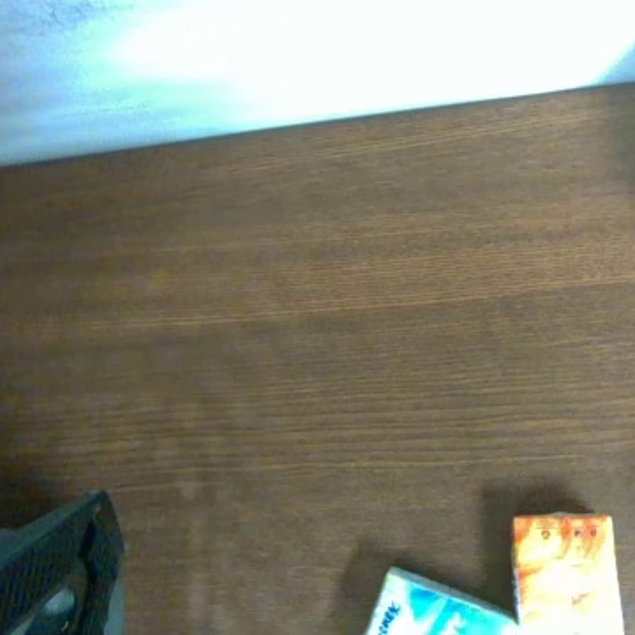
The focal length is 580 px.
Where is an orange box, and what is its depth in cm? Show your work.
Location: (568, 598)
Opposite edges: (515, 575), (616, 575)
Size in the image = 616 - 515 = 101 px
Actual size ≈ 5.3 cm
Depth = focal length · actual size / size in the image = 580 · 5.3 / 101 = 30.4 cm
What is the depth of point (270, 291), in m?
0.398
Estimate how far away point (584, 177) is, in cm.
39.5
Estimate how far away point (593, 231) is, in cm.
38.3
